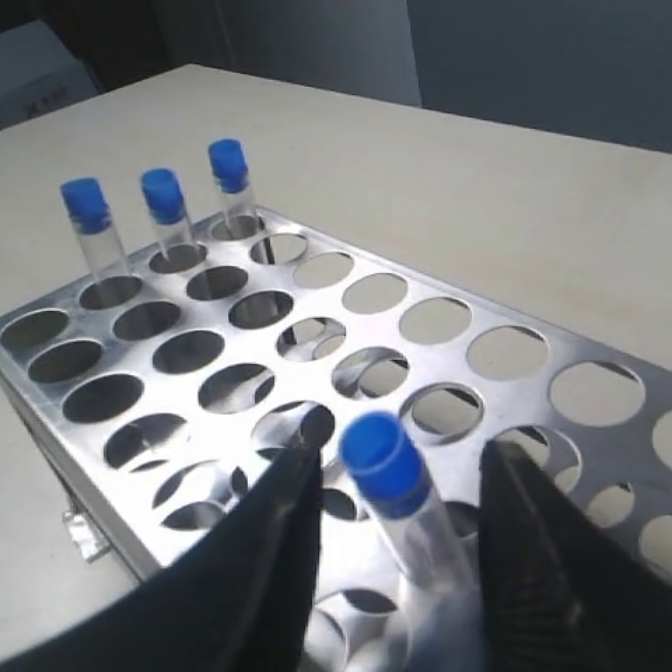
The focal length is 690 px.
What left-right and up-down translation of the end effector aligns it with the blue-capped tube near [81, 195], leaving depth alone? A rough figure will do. To center the blue-capped tube near [81, 195] on the tool axis, the gripper moves 10 cm left and 3 cm up.
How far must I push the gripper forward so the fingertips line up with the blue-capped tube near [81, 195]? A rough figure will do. The axial distance from the jaws to the blue-capped tube near [81, 195] is 12 cm.
